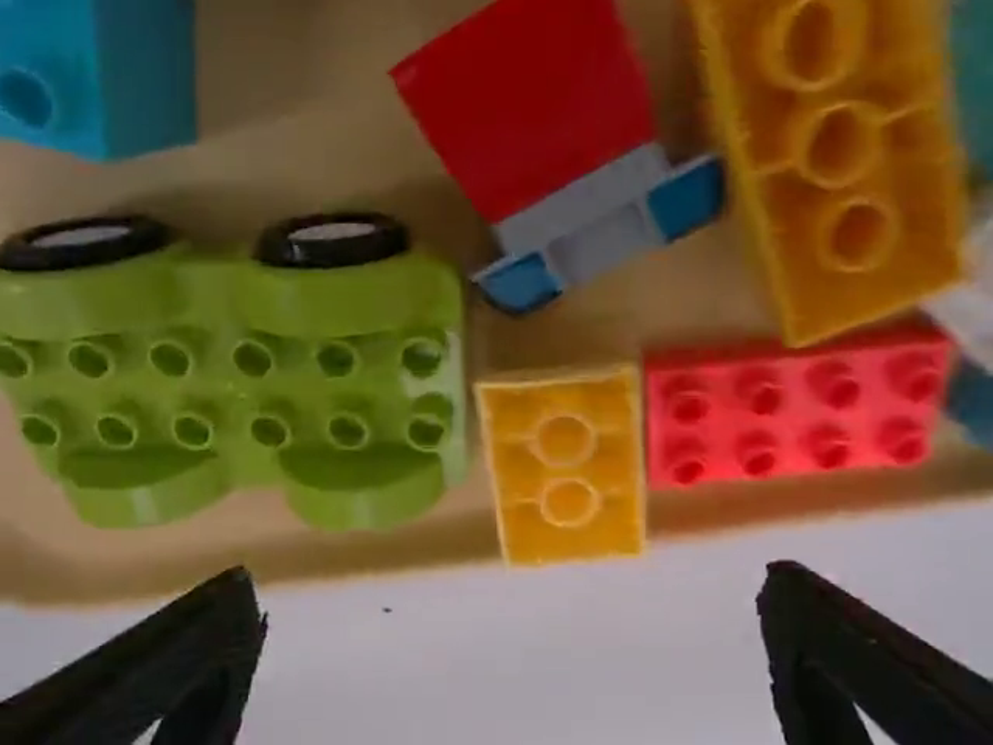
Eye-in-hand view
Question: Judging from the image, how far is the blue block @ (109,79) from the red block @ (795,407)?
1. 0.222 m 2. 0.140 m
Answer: 2

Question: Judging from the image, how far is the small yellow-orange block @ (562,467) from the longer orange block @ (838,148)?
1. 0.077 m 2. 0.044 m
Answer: 1

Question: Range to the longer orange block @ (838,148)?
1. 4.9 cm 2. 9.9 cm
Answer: 2

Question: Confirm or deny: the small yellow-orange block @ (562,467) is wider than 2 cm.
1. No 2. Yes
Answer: 2

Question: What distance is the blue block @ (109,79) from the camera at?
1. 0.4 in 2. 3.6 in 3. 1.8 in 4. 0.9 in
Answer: 2

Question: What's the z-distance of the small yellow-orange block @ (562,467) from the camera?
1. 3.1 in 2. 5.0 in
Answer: 2

